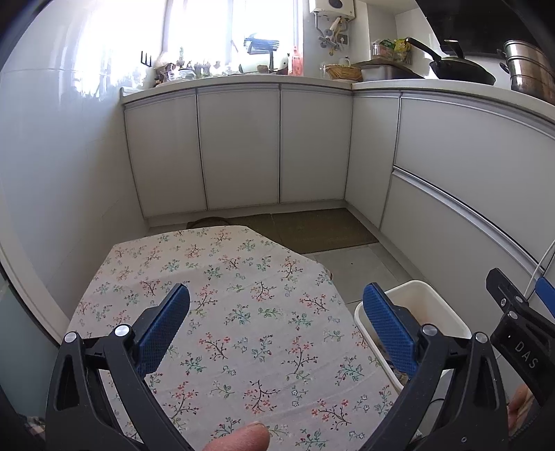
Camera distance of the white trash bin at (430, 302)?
It's roughly 15 inches from the lens.

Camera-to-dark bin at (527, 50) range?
No dark bin in view, so I can't say.

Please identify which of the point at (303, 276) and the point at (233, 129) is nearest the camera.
It's the point at (303, 276).

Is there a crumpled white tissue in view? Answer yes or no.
No.

